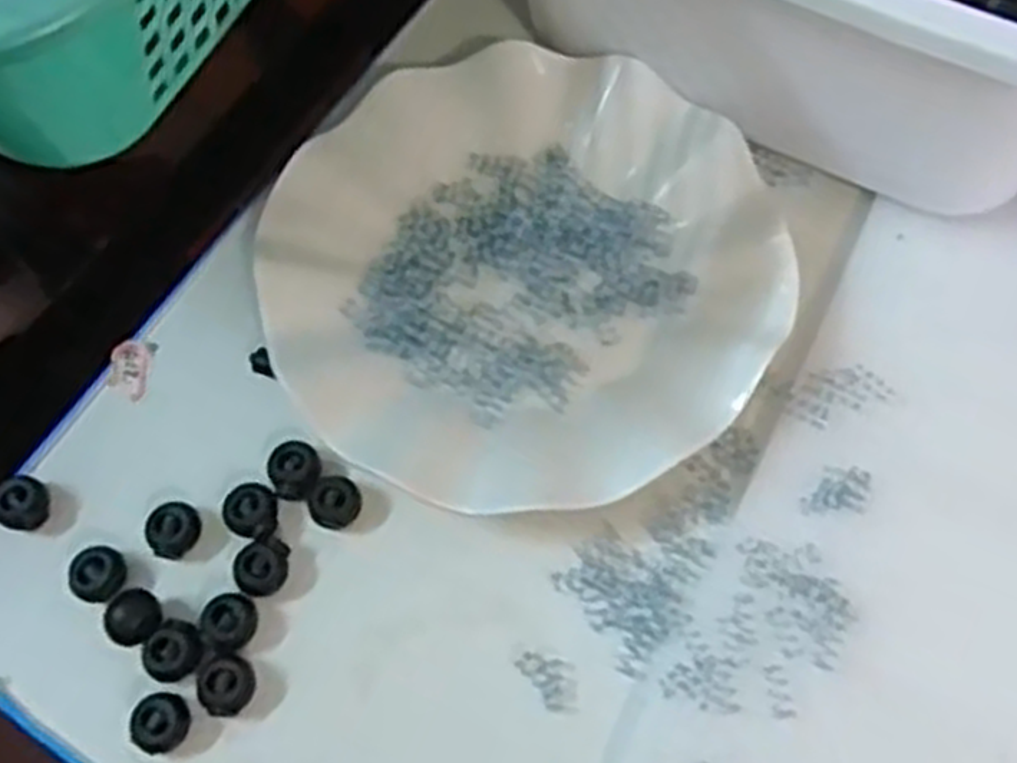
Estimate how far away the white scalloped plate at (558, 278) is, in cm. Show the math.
Edges: (254, 278), (798, 278)
Physical span ≈ 19.8 cm
Apparent span = 798 - 254 = 544 px
Focal length ≈ 1130 px
Depth = focal length · physical span / apparent span = 1130 · 19.8 / 544 = 41.1 cm
